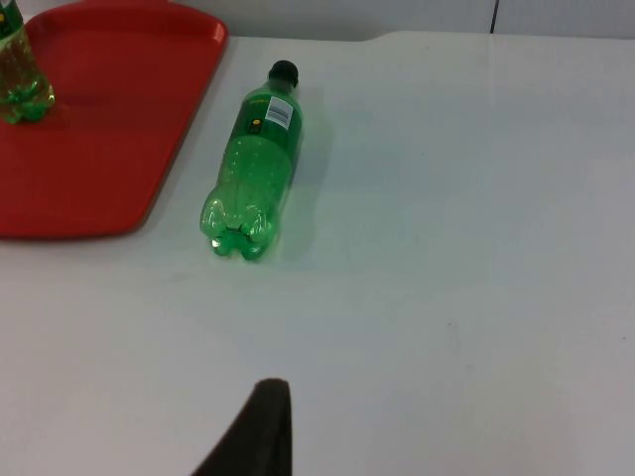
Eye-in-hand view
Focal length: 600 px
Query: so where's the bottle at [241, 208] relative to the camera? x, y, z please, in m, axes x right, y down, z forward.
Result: (-0.060, -0.037, 0.483)
